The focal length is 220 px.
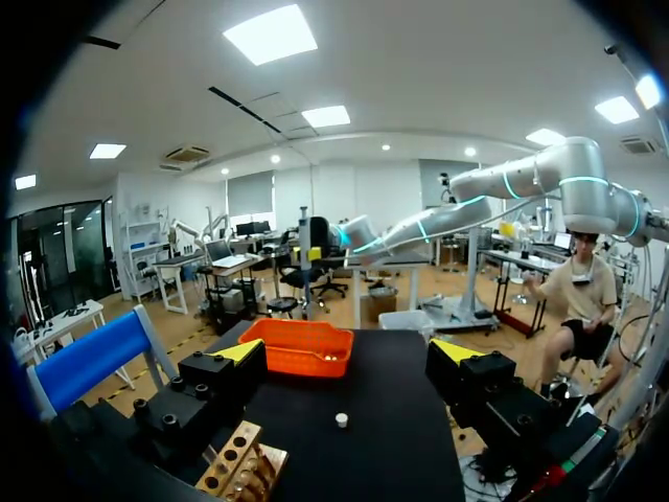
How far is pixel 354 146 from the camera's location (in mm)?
3962

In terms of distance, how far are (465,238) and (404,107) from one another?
3.24 meters

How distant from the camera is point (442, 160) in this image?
4708 millimetres

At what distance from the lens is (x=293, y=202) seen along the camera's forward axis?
5.41 metres

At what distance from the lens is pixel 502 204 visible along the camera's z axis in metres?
4.56

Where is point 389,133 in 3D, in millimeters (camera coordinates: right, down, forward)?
(739, -2141, 3219)

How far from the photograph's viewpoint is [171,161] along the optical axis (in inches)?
117.09

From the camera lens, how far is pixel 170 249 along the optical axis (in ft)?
12.24

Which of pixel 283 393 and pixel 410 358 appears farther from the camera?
pixel 410 358

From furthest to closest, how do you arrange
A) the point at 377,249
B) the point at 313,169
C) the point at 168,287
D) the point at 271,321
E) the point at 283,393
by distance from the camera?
the point at 313,169
the point at 168,287
the point at 377,249
the point at 271,321
the point at 283,393

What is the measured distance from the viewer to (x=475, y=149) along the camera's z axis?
3.48 metres

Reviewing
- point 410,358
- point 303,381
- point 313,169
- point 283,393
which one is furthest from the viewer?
point 313,169

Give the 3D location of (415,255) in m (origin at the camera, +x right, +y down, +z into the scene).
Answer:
(0.658, -0.053, 2.008)

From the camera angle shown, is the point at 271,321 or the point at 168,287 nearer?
the point at 271,321

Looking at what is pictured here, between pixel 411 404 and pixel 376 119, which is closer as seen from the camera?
pixel 411 404

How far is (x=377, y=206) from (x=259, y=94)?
376.7 cm

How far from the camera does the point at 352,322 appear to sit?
236.4cm

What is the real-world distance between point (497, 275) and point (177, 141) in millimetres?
6076

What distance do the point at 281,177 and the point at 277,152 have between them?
153.5 centimetres

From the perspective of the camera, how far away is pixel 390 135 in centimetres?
325.7

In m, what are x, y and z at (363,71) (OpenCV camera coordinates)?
(0.177, -1.863, 1.579)

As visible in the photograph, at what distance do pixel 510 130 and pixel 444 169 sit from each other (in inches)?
94.76

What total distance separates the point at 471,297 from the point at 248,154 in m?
4.34
